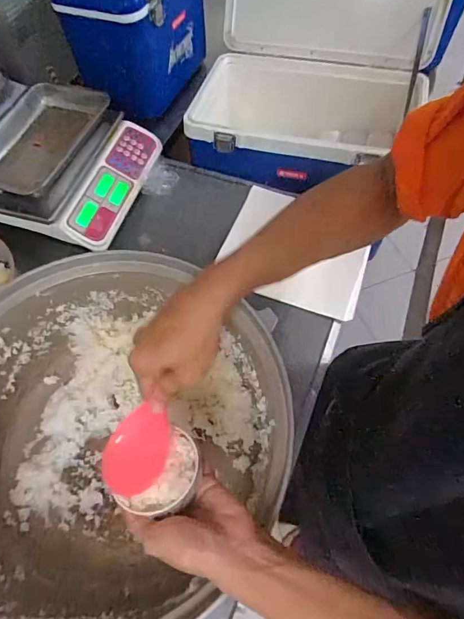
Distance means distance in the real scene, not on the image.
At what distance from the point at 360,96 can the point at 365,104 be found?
0.027 meters

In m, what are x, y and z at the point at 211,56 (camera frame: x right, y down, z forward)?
(-0.071, -0.818, 1.349)

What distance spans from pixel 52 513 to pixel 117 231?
523 mm

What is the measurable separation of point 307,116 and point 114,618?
1081mm

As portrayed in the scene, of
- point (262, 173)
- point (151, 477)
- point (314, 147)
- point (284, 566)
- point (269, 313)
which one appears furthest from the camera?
point (262, 173)

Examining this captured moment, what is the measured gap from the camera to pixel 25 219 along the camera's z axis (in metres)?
0.806

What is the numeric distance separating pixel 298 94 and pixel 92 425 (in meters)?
0.880

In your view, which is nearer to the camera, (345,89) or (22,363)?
(22,363)

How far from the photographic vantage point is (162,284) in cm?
66.0

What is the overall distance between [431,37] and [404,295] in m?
1.061

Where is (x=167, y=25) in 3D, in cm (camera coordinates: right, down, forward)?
(-15.1, -65.4, 95.3)

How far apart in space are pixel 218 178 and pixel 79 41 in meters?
0.459

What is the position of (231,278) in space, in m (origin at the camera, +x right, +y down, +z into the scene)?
(-0.002, -0.030, 0.391)

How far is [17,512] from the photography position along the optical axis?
62.3 centimetres

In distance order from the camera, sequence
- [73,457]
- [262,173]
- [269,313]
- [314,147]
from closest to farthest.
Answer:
1. [269,313]
2. [73,457]
3. [314,147]
4. [262,173]

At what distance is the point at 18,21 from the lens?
93.6 cm

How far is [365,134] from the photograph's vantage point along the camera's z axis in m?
1.132

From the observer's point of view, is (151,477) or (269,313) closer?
(151,477)

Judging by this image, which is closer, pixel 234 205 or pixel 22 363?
pixel 22 363

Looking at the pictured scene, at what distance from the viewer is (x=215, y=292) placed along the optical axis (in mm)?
385

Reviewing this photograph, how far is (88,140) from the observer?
872 millimetres

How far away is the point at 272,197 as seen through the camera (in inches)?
36.85

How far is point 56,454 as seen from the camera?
0.660 m
